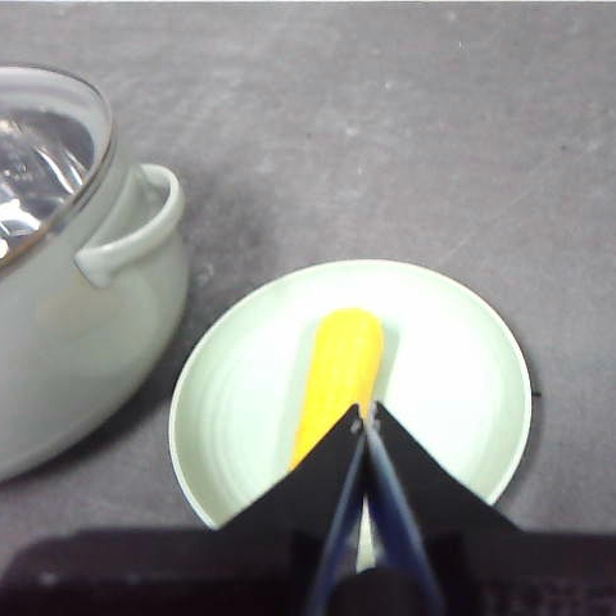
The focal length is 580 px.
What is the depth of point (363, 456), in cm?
11.2
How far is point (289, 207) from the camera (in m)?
0.48
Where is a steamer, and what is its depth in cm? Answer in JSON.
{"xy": [50, 334], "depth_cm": 27.9}
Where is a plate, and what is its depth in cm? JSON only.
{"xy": [472, 372], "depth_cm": 34.7}
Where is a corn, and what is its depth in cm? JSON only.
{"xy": [338, 372], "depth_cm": 31.6}
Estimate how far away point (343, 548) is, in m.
0.10
